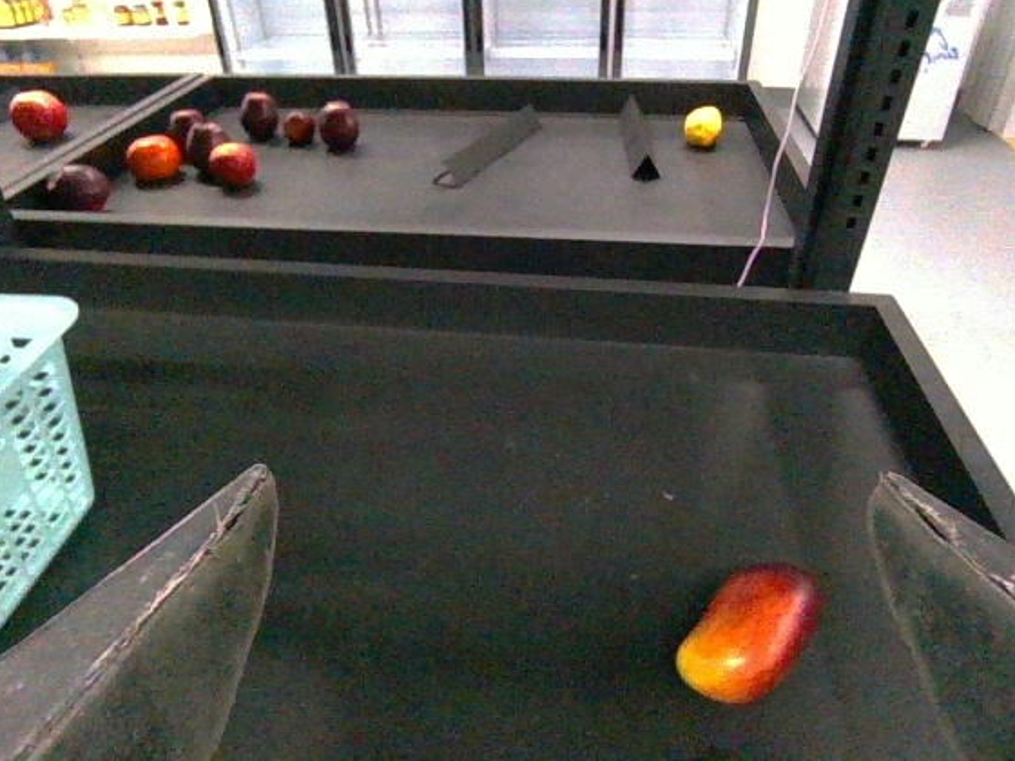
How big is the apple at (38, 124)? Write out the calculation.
Actual size ≈ 10.1 cm
Edges: (38, 91), (38, 144)
Size in the image = 144 − 91 = 53 px
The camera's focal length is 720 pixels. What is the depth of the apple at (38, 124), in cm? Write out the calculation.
Depth = focal length × actual size ÷ size in the image = 720 × 10.1 ÷ 53 = 137.2 cm
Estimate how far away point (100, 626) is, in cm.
7.0
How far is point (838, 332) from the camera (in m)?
0.777
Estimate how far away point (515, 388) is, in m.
0.755
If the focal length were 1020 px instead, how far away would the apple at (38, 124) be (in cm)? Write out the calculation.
Depth = focal length × actual size ÷ size in the image = 1020 × 10.1 ÷ 53 = 194.4 cm
